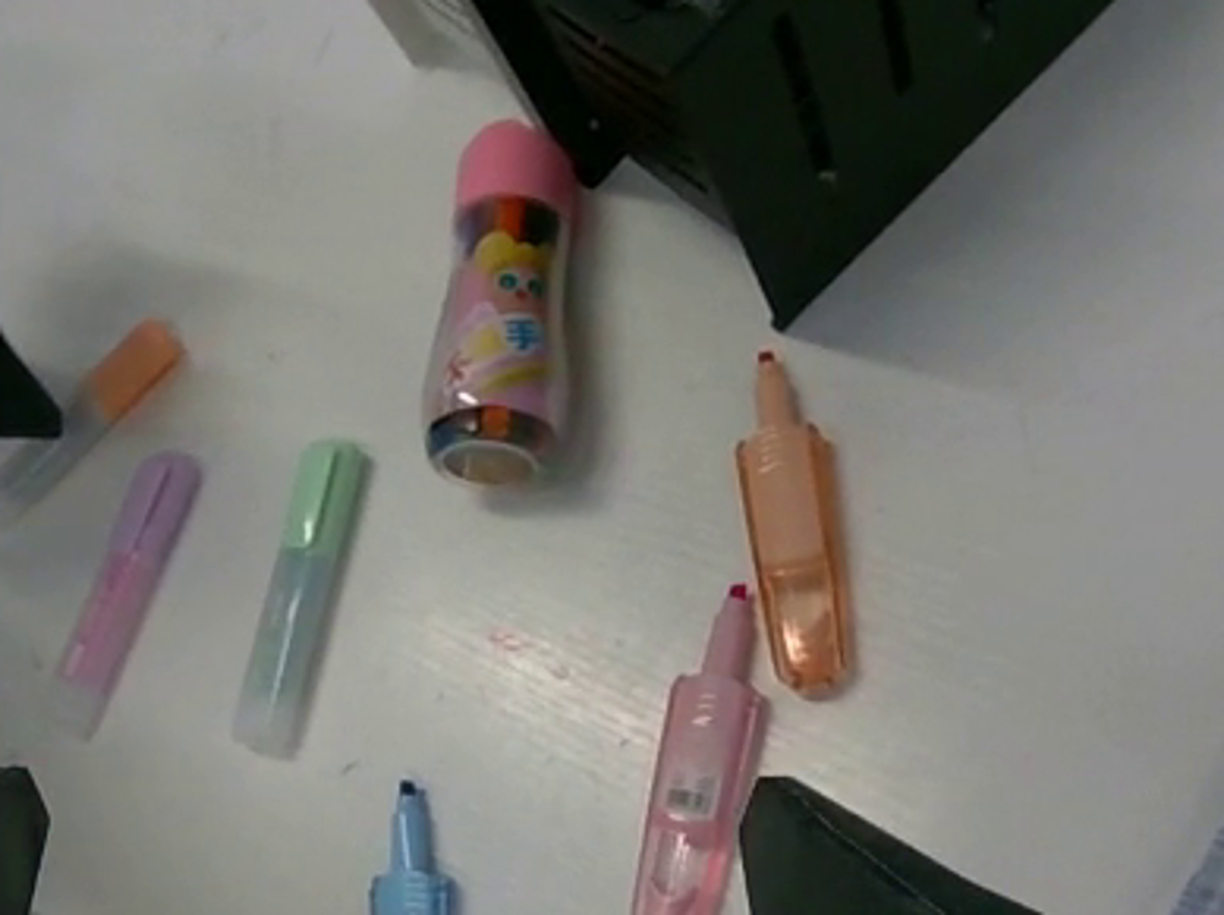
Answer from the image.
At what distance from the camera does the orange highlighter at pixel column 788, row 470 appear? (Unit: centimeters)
About 37.4 centimeters from the camera.
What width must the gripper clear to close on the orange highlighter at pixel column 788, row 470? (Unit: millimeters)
Best guess: 26 millimeters.
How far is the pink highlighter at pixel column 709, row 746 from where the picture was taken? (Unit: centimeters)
That's 36.2 centimeters.
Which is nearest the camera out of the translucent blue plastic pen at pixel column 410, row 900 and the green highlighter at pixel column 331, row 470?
Going with the translucent blue plastic pen.
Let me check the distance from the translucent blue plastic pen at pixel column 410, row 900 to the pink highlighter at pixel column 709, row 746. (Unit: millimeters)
~107 millimeters
